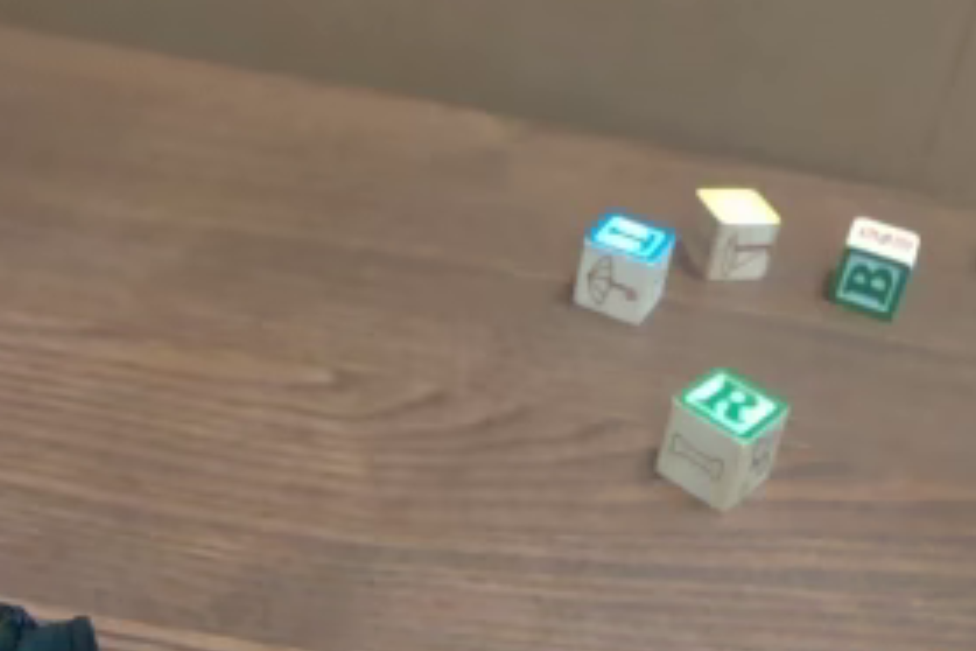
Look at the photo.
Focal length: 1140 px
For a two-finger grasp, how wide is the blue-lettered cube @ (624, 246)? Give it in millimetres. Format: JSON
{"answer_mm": 35}

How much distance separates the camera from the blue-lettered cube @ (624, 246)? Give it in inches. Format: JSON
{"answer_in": 17.7}

